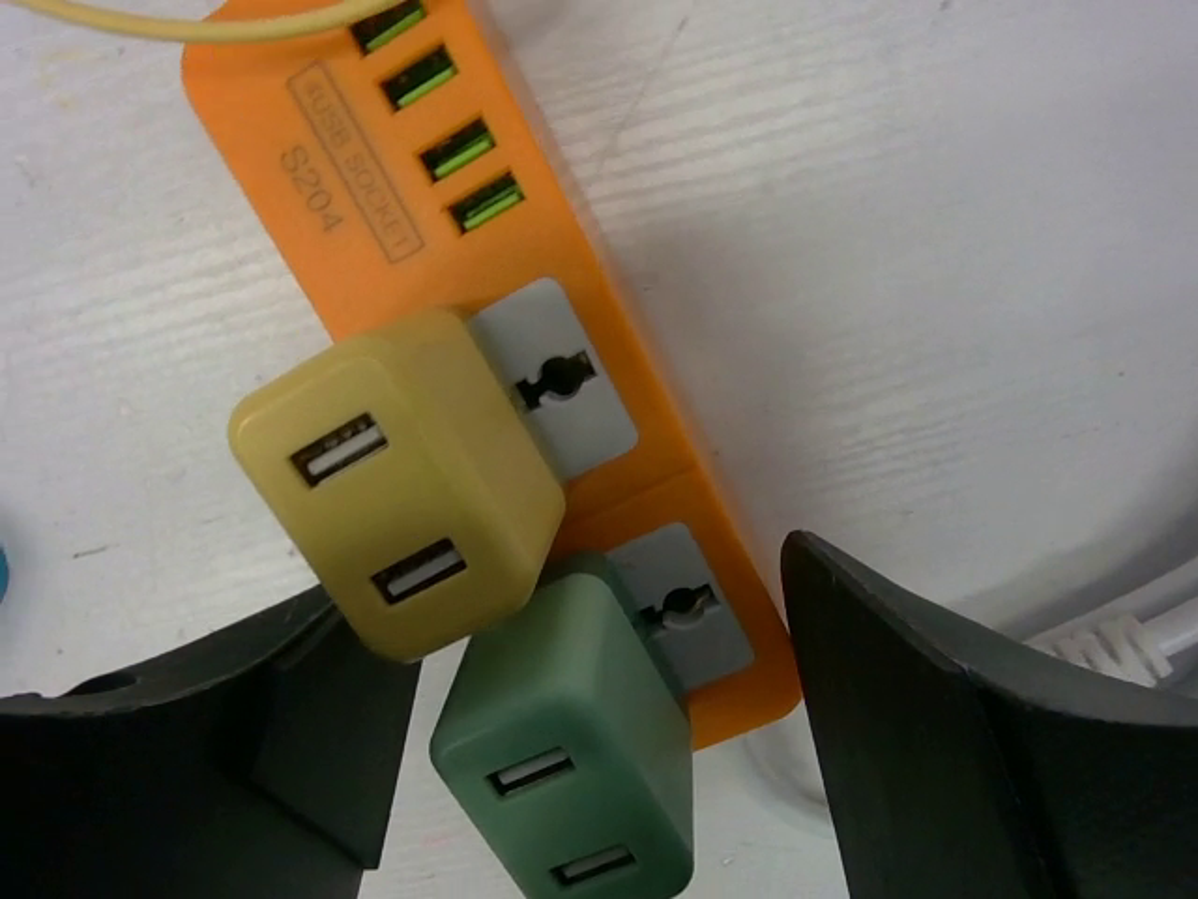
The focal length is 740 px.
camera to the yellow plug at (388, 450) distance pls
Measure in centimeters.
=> 8.9 centimeters
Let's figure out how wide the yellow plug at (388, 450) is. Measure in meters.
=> 0.038 meters
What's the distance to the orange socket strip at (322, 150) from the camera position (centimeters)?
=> 11.9 centimeters
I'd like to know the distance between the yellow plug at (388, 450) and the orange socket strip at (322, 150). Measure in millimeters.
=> 61 millimeters
